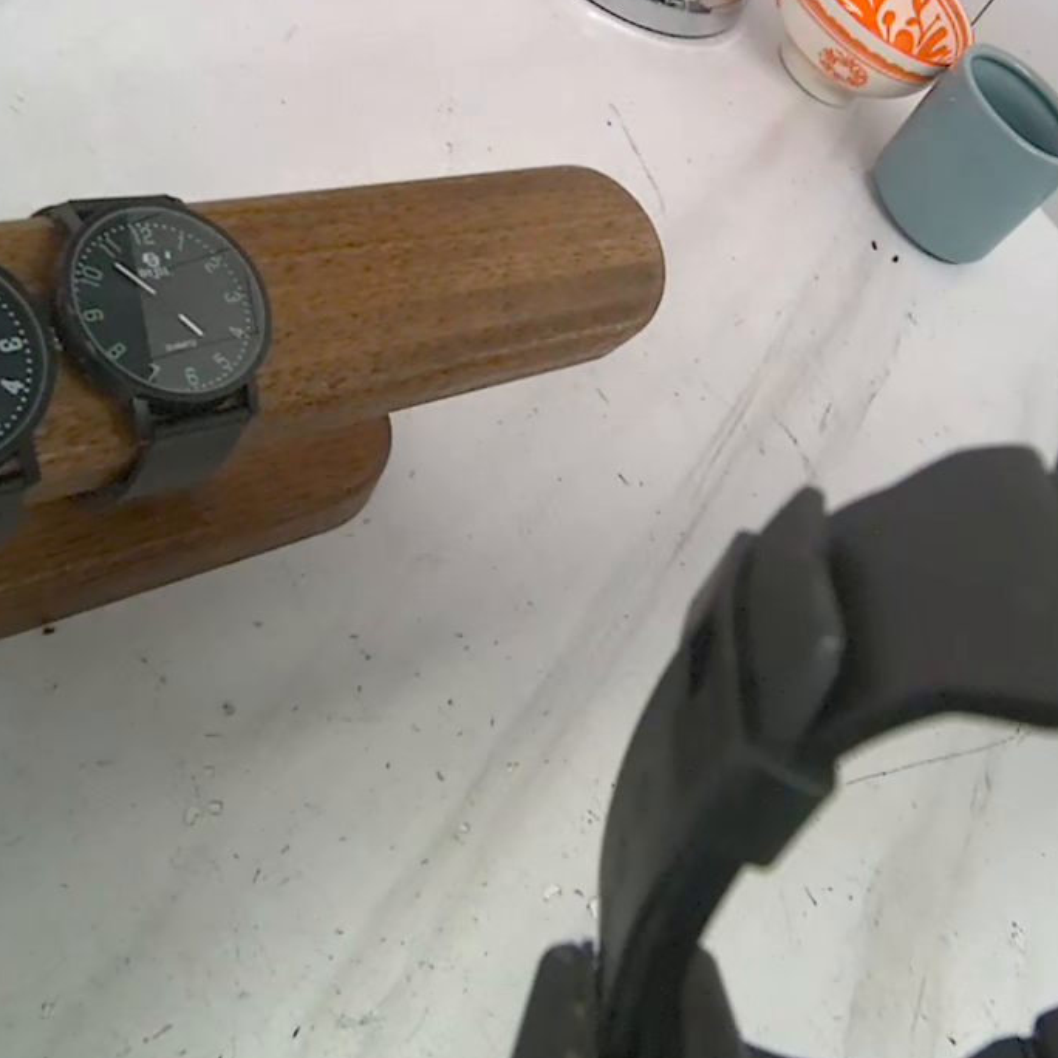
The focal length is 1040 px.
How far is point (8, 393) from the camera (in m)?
0.18
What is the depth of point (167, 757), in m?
0.24
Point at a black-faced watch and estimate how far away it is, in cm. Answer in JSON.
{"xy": [164, 319], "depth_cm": 19.6}
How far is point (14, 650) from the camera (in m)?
0.24
